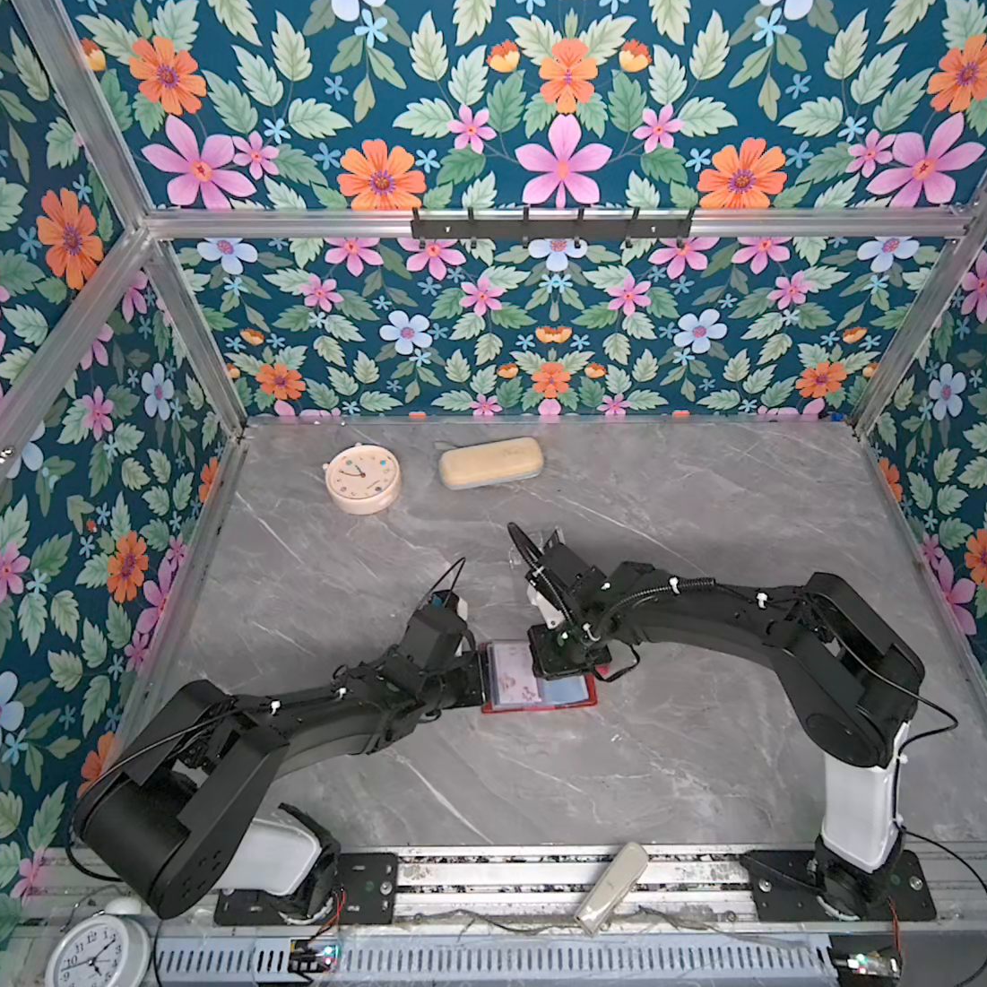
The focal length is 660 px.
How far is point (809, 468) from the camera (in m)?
1.163
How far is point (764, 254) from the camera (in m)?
1.007
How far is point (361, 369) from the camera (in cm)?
118.4
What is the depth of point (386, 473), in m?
1.119
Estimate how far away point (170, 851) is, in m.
0.426
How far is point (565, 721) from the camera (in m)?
0.884
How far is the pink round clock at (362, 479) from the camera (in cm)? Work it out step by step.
Physical span ~ 12.8 cm
Edge pixels: (325, 479), (400, 479)
Span in the image = 400 - 325 = 75 px
Depth = focal length * physical span / span in the image = 660 * 12.8 / 75 = 112.6 cm
